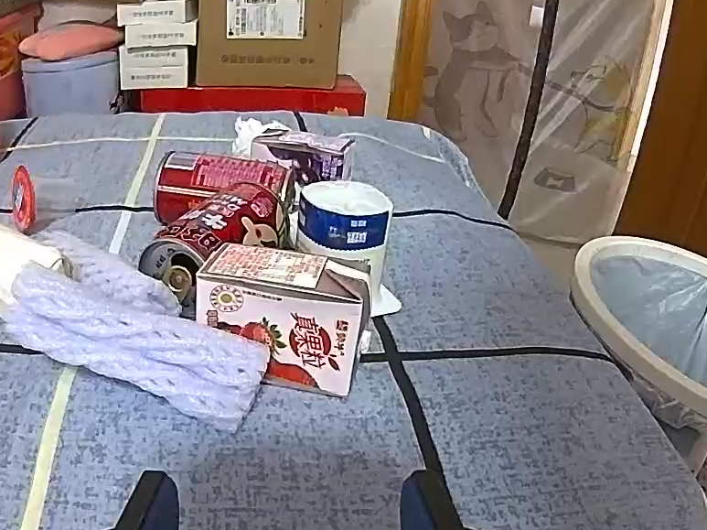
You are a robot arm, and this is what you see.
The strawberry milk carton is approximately 7 cm in width.
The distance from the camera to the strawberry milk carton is 23 cm.
